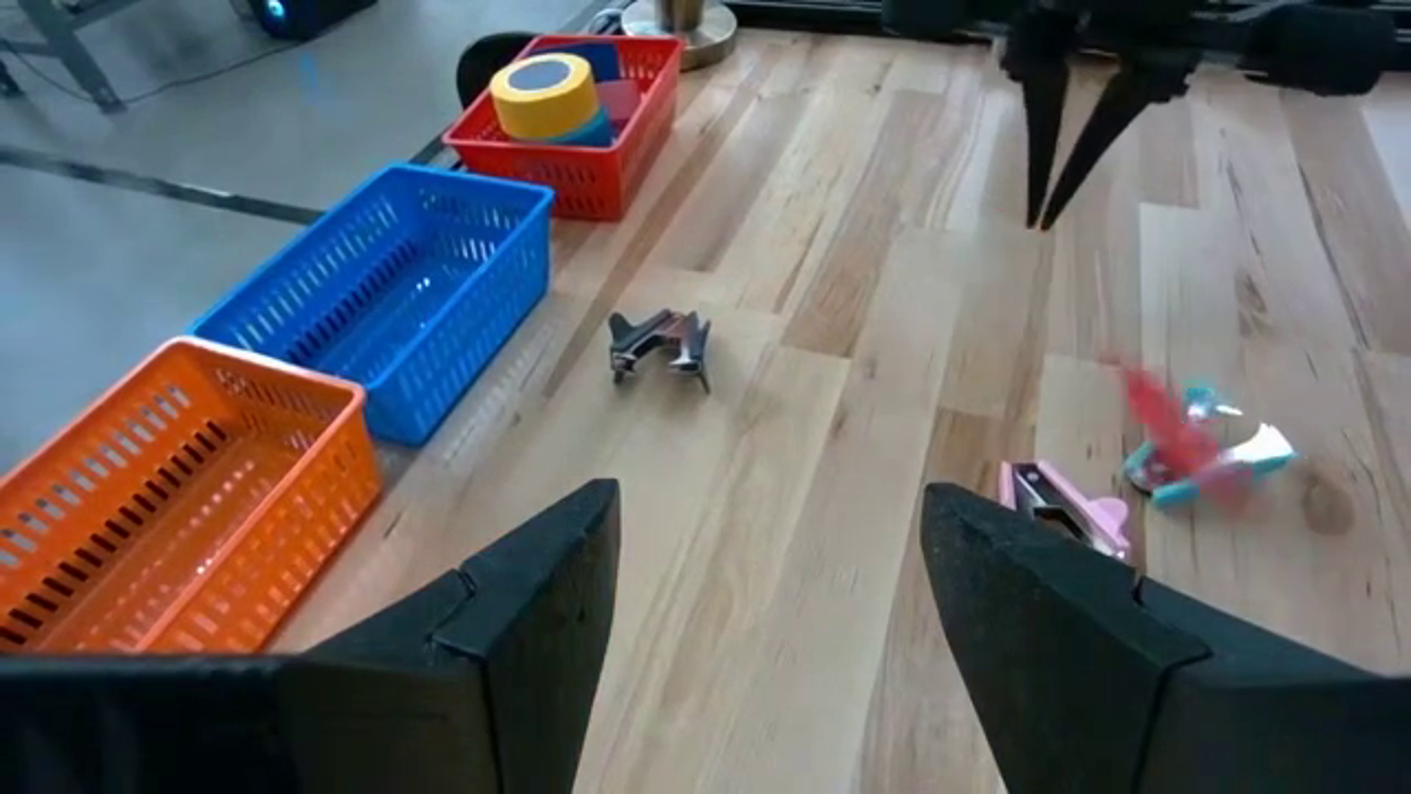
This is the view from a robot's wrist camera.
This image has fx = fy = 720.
Which side of the photo, bottom or top, should a crop start from so that the pink staple remover disappears before the yellow tape roll?

bottom

Flicking between left and right images of a stereo camera here, which would appear to jump more: the pink staple remover or the yellow tape roll?

the pink staple remover

If the gripper traveled in a straight line from the camera to each object, which trip would be shorter, the yellow tape roll or the pink staple remover?

the pink staple remover

Ranked by vertical place in the image, with rank 1 nearest the top edge, which of the pink staple remover or the yellow tape roll has the higher-numbered rank?

the pink staple remover

If you were moving the pink staple remover instead, would you move it right or left, as the camera sees it, to put it dead centre?

left

Were the wrist camera rolled upside down about its lens axis, would the yellow tape roll show up to the left or right of the pink staple remover?

right

